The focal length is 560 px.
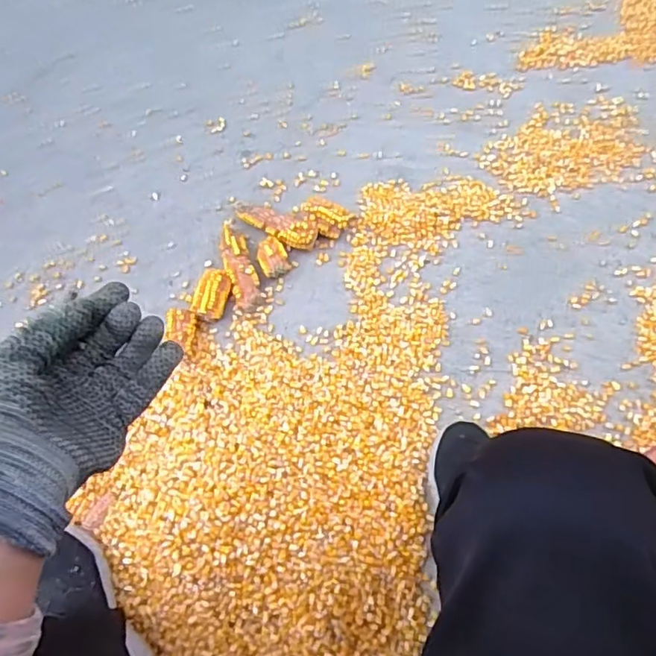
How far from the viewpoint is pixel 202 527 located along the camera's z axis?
25.92 inches

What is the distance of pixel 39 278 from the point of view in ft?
2.871

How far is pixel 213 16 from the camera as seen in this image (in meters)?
1.096

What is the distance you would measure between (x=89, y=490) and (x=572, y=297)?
71.7cm

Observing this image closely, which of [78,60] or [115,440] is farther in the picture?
[78,60]

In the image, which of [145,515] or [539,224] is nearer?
[145,515]

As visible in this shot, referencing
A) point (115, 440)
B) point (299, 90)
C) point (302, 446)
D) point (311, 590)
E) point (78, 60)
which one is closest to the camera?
point (115, 440)

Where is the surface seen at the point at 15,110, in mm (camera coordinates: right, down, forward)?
(-576, -401, 1026)

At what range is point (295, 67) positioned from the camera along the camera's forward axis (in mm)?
1019

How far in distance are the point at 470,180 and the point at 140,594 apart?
759 mm

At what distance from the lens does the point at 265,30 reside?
3.512 feet

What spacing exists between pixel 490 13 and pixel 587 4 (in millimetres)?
182

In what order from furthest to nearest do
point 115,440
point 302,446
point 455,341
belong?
point 455,341, point 302,446, point 115,440

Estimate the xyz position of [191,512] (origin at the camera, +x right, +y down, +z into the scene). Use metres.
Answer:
(-0.163, 0.220, 0.665)

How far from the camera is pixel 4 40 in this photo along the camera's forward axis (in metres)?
1.122

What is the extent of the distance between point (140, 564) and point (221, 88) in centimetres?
80.0

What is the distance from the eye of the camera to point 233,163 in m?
0.950

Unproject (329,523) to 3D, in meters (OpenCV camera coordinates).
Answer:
(0.001, 0.237, 0.673)

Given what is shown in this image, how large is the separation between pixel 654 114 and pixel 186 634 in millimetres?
1062

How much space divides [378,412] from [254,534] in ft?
0.730

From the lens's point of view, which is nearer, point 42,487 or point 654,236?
point 42,487

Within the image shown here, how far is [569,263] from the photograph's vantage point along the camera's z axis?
84.1cm

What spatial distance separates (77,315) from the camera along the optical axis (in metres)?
0.322
